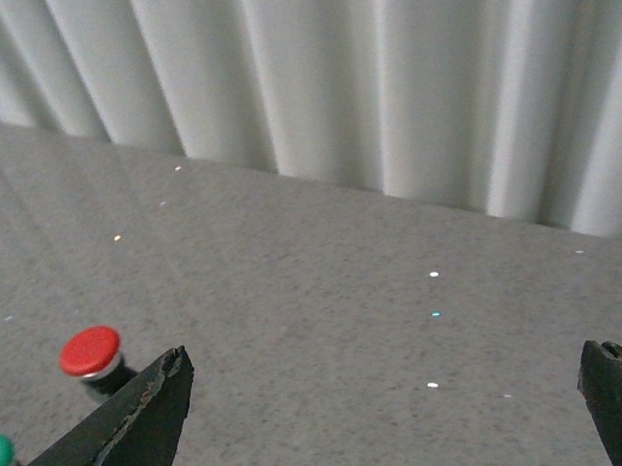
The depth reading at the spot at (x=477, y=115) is 18.4 inches.
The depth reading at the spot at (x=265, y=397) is 14.0 inches.
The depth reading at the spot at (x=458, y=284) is 16.6 inches.
